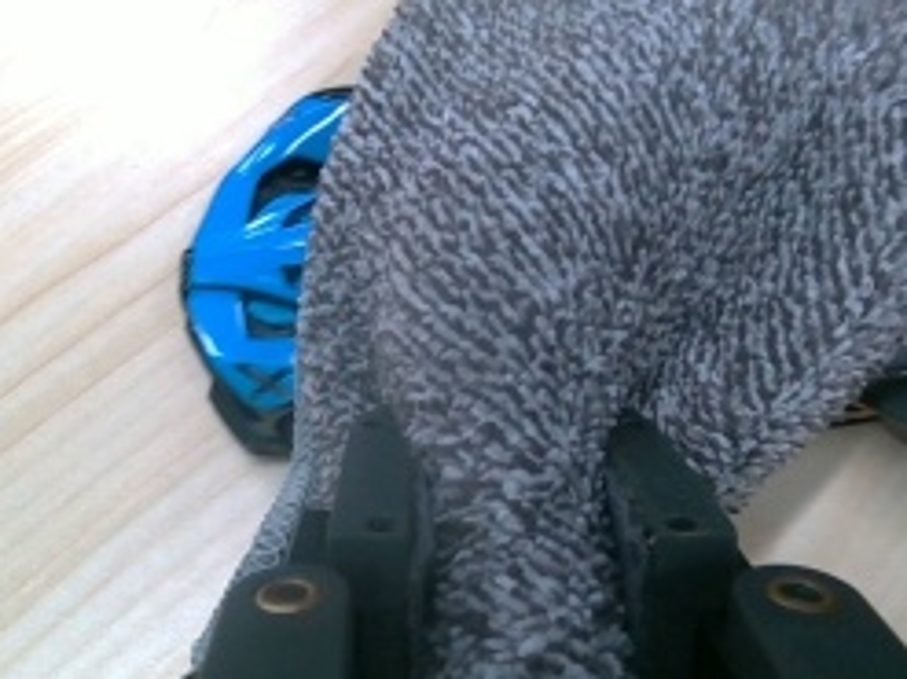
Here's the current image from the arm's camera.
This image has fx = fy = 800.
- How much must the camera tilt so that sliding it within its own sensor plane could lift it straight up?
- 64 degrees
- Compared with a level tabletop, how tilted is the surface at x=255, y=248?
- 12 degrees
